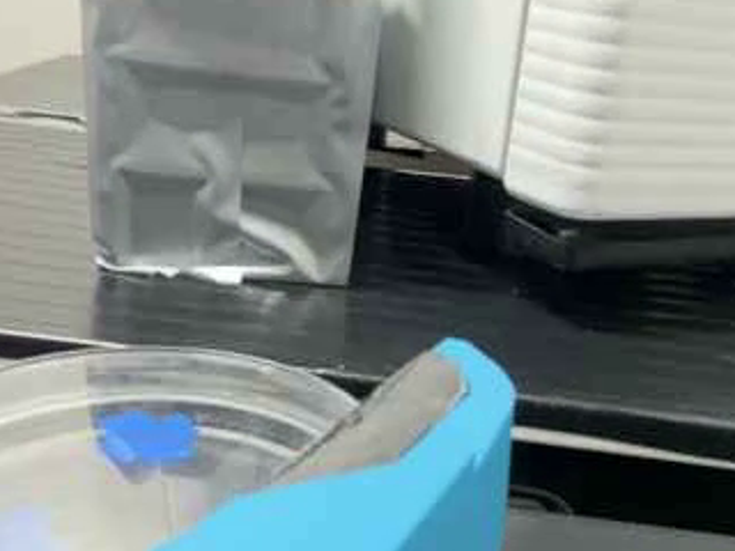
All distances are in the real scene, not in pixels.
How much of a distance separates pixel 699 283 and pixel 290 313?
16.1cm

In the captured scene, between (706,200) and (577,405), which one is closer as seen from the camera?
(577,405)

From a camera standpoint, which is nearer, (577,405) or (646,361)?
(577,405)

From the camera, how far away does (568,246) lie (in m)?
0.317

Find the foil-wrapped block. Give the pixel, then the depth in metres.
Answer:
(230, 92), 0.331 metres

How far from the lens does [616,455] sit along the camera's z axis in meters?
0.272

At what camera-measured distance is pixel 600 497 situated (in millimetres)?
278

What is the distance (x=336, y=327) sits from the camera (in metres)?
0.319

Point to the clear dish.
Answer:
(81,506)

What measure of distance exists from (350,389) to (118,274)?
0.110m

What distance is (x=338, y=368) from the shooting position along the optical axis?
29.0 cm

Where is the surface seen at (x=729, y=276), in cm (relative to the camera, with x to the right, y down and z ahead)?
(14.3, 0.0, 38.6)

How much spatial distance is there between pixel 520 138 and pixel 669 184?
0.050 meters

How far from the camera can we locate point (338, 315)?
327 millimetres

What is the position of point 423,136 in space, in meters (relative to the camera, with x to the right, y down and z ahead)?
(0.022, -0.054, 0.388)

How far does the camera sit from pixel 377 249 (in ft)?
1.289

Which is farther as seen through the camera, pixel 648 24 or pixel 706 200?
pixel 706 200

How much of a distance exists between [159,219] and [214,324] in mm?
52

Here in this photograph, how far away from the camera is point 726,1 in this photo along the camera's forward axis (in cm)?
29.7
